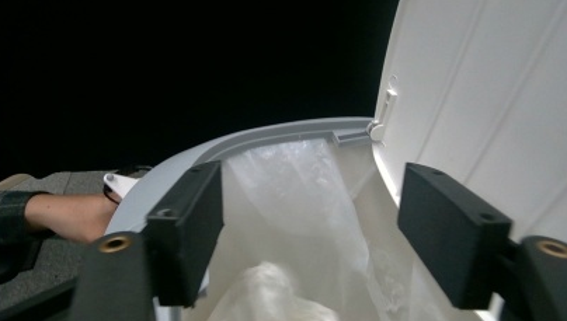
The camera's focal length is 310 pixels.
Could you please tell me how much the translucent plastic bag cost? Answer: Can't tell from the photo.
Find the depth of the point seen at (278, 297). Give it in cm. Format: JSON Answer: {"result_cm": 22.2}
how far the surface at (420, 231) from the surface at (343, 208)
Give it in cm. Format: JSON Answer: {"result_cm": 12.1}
Please compute the straight-line distance between the surface at (316, 240) and the point seen at (278, 297). Give it in cm. Format: JSON Answer: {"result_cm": 5.0}
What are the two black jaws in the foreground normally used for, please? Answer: Gripping and holding objects.
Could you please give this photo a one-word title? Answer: Gripper
